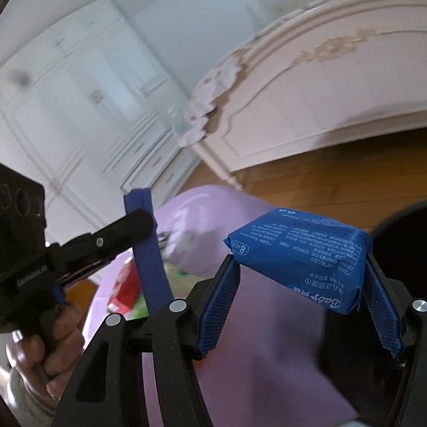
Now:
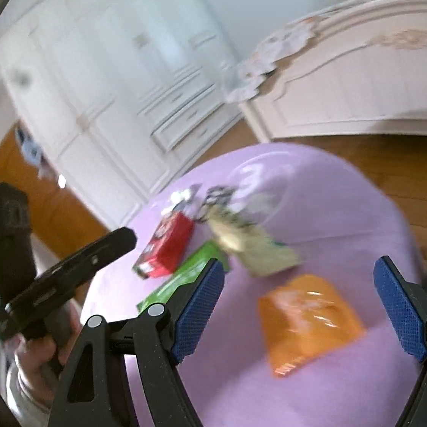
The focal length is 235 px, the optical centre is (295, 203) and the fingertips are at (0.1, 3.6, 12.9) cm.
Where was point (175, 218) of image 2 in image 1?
[129, 266]
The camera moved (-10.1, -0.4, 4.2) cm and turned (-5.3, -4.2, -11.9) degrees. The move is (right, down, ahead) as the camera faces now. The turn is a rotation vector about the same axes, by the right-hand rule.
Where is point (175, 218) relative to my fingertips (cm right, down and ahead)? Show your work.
Same point in image 1: (129, 266)
Lens distortion: too large to triangulate
Estimated depth ≈ 29.0 cm
Right of the camera ≈ -16.5 cm
Down from the camera ≈ 2.1 cm
Offset = (right, down, depth) − fingertips = (-16.5, 2.1, 29.0) − (0.1, 3.6, 12.9) = (-16.6, -1.5, 16.1) cm
Between the fingers? no
